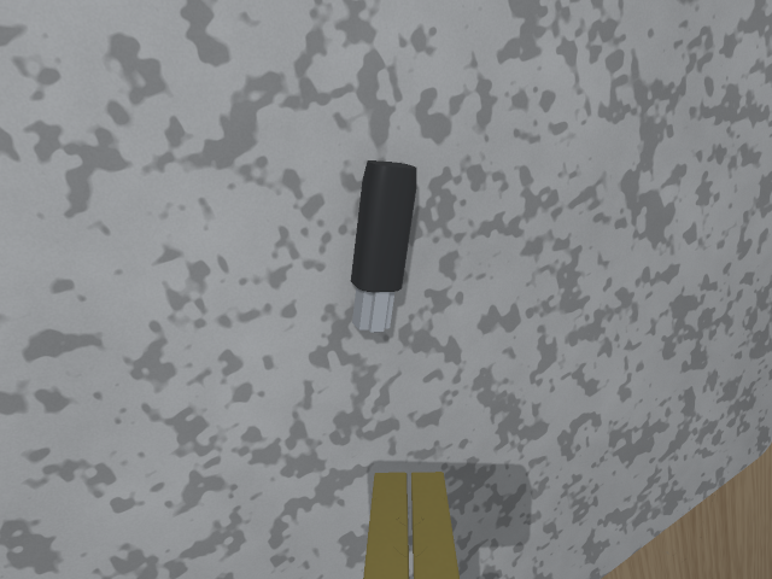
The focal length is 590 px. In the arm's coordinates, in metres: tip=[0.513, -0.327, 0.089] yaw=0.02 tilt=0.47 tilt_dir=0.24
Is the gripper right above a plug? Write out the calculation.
Plug: at (381, 241)
Going straight down, the gripper lands at: (273, 312)
Gap right in the image ≈ 0.034 m
Gap up in the image ≈ 0.022 m
Image right, in the arm's axes = (cos(yaw), sin(yaw)) = (cos(0.02), sin(0.02)) = (1.000, 0.020)
Image up, in the arm's axes = (-sin(yaw), cos(yaw)) = (-0.020, 1.000)
Move = gap right × image right + gap up × image up = 0.034 × (1.000, 0.020) + 0.022 × (-0.020, 1.000) = (0.034, 0.023) m
Goal = tip + move = (0.513, -0.327) + (0.034, 0.023) = (0.547, -0.304) m
Length of the move = √(0.034² + 0.023²) = 0.041 m
Lined up (within 0.02 m)? 0.041 ≥ 0.02, so no
